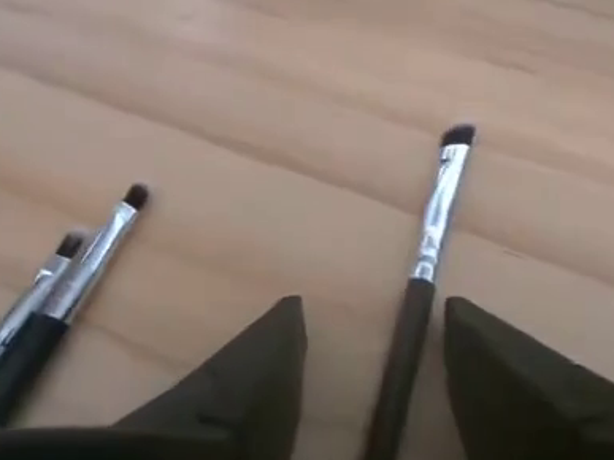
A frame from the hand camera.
Tell me the distance from the viewpoint to the surface at (535, 145). Use cm. Digits only. Answer: 11.4
Depth estimate for the single brush at pixel (427, 248), please. Use cm. Digits only. Answer: 9.8
What margin of depth does the surface at (595, 105) have over the surface at (116, 237) in cm? Digits only. Answer: 2.6
Relative to the camera, is the surface at (562, 451) farther off than the surface at (221, 72)? Answer: No.
